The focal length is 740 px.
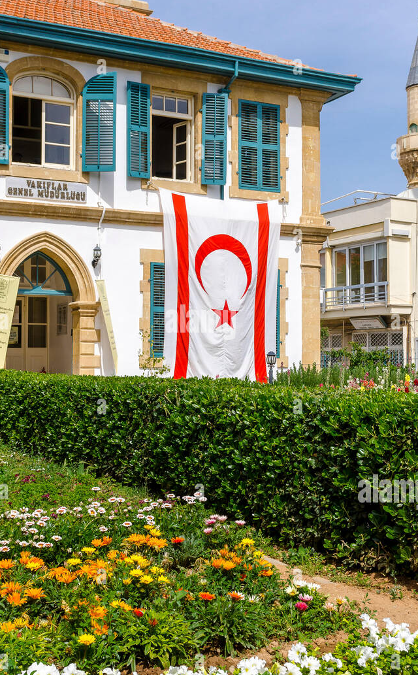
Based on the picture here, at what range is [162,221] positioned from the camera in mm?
14526

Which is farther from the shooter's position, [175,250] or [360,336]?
[360,336]

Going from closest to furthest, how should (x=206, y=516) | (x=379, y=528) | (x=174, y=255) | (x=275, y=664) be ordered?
(x=275, y=664) → (x=379, y=528) → (x=206, y=516) → (x=174, y=255)

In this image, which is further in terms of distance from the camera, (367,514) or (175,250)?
(175,250)

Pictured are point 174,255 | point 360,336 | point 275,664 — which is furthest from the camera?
point 360,336

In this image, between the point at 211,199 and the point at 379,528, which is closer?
the point at 379,528

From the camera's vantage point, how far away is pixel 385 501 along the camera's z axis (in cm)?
533

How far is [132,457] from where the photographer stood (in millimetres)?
8222

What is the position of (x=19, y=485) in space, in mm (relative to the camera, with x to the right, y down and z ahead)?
(-1929, 1501, 7426)

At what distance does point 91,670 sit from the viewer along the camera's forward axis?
11.9ft

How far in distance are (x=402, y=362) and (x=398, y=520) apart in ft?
97.9

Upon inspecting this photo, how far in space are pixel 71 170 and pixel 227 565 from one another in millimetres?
11414

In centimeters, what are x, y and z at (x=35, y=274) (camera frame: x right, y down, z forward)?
(-433, -156, 1833)

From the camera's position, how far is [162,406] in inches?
307

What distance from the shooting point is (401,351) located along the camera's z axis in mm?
34785

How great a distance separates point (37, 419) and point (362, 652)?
737 centimetres

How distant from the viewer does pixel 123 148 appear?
48.7ft

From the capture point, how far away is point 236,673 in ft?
11.6

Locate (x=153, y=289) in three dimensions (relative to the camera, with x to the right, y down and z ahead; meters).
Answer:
(-1.13, -0.99, 15.05)

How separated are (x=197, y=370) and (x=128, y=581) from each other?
9.74 meters

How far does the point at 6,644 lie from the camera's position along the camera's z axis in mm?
3674

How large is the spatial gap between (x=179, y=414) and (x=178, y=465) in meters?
0.51

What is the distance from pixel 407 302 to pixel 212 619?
3188cm
